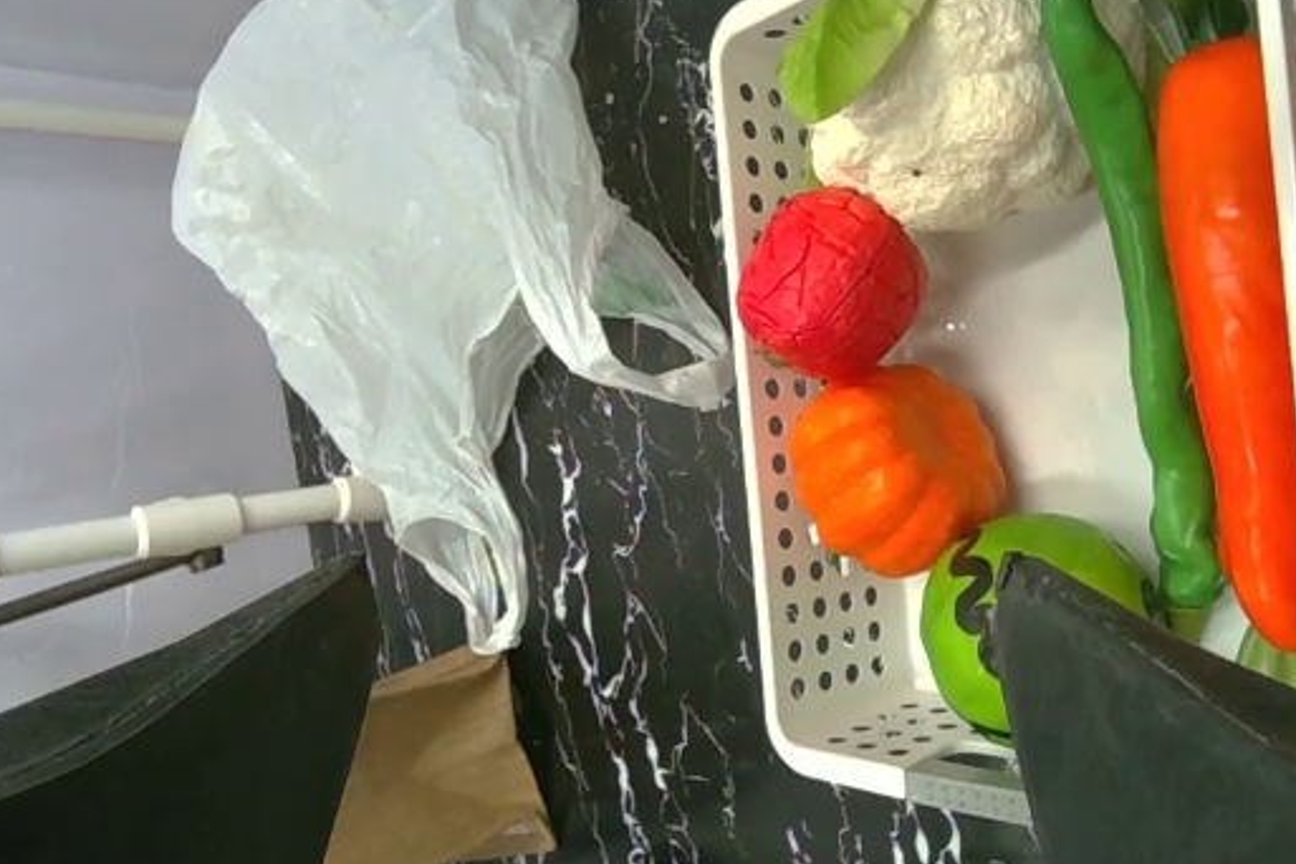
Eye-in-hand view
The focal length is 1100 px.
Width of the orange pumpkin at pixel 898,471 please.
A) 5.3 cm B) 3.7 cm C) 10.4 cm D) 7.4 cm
D
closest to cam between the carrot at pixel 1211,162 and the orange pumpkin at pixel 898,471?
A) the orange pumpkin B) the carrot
B
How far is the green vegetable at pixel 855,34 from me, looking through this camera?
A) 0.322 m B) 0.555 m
A
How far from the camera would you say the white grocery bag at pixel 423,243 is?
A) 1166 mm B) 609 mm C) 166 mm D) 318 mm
B
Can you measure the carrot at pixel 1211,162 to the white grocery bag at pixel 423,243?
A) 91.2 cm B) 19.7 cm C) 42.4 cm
C
